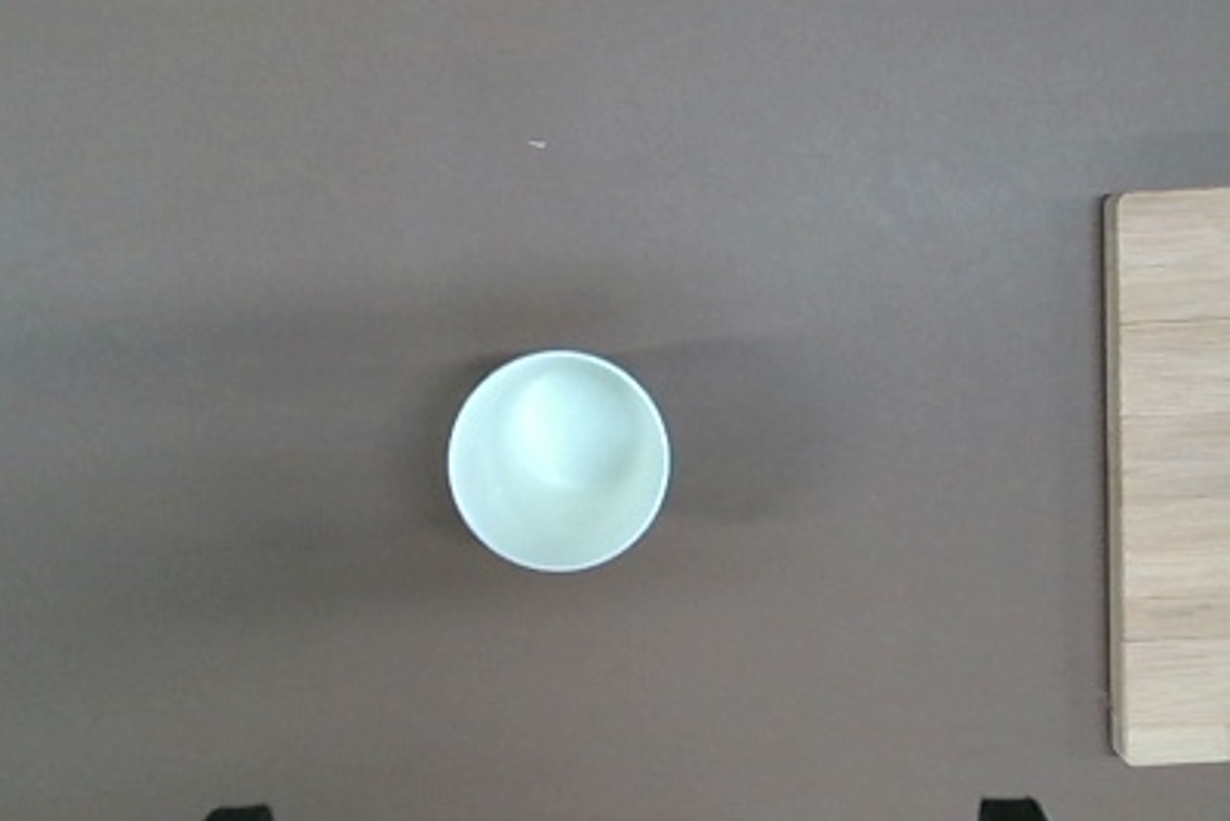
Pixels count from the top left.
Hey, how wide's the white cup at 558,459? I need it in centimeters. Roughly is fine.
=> 8
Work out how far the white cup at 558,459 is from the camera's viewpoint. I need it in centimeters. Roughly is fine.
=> 49
